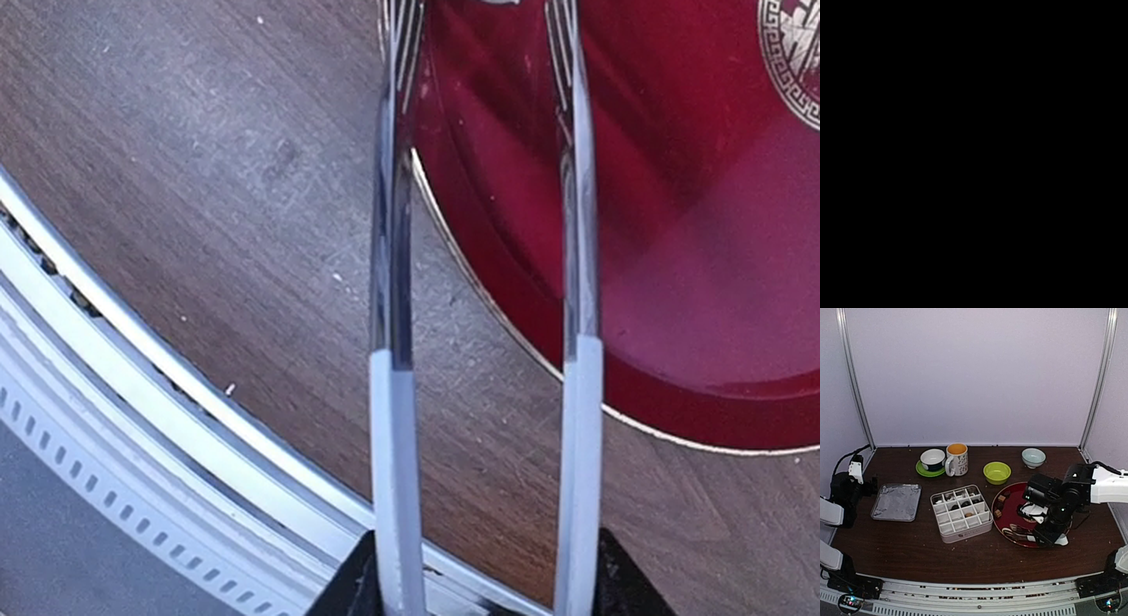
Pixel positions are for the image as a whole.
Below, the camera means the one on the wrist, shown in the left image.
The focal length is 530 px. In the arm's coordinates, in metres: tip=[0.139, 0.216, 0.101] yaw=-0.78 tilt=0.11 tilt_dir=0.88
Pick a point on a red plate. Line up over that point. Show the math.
Red plate: at (722, 212)
Spot straight below the gripper: (488, 346)
Offset right in the image ~ 0.079 m
Offset up in the image ~ 0.048 m
Image right, in the arm's axes = (cos(yaw), sin(yaw)) = (cos(-0.78), sin(-0.78)) = (0.711, -0.703)
Image up, in the arm's axes = (-sin(yaw), cos(yaw)) = (0.703, 0.711)
Move = offset right * image right + offset up * image up = 0.079 * (0.711, -0.703) + 0.048 * (0.703, 0.711) = (0.090, -0.021) m
Goal = tip + move = (0.139, 0.216) + (0.090, -0.021) = (0.229, 0.195) m
Length of the move = sqrt(0.090**2 + (-0.021)**2) = 0.092 m
Lined up to begin with (within 0.02 m)? 0.092 >= 0.02, so no
